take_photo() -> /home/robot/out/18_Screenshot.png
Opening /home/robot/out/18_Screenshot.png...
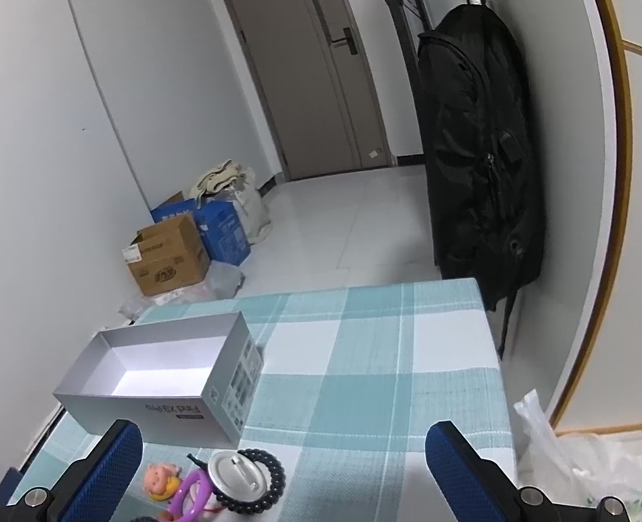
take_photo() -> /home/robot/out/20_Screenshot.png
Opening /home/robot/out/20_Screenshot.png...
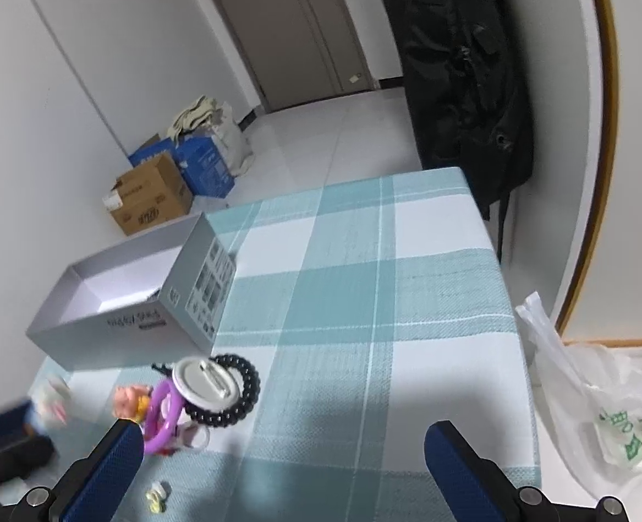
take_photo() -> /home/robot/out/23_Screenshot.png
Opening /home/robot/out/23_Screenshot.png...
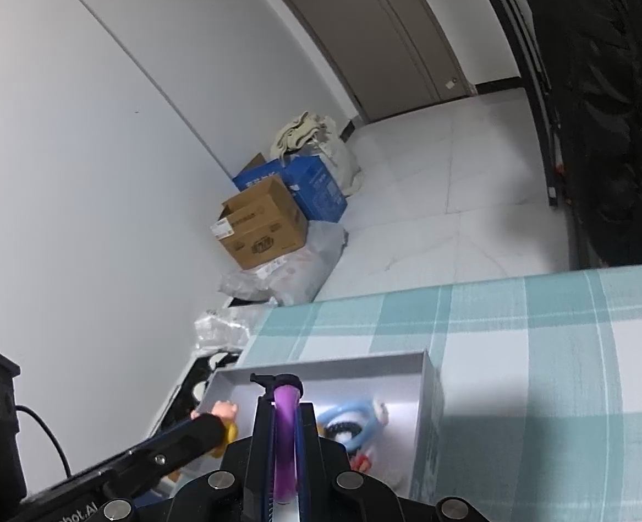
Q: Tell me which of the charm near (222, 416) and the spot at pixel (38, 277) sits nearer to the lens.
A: charm near (222, 416)
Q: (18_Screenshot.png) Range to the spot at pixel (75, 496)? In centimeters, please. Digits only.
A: 4.7
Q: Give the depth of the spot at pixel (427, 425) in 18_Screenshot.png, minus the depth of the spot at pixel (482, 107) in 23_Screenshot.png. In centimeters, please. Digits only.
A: -152.3
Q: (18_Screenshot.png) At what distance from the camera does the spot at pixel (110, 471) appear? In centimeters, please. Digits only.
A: 6.4
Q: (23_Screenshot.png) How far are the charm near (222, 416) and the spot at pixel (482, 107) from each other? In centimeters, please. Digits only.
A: 213.5
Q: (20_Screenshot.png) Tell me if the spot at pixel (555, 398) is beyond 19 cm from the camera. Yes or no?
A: yes
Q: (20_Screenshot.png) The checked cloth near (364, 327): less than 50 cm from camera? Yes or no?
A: yes
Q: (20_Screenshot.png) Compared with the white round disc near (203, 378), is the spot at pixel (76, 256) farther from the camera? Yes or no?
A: yes
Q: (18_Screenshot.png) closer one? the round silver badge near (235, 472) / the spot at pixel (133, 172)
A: round silver badge near (235, 472)
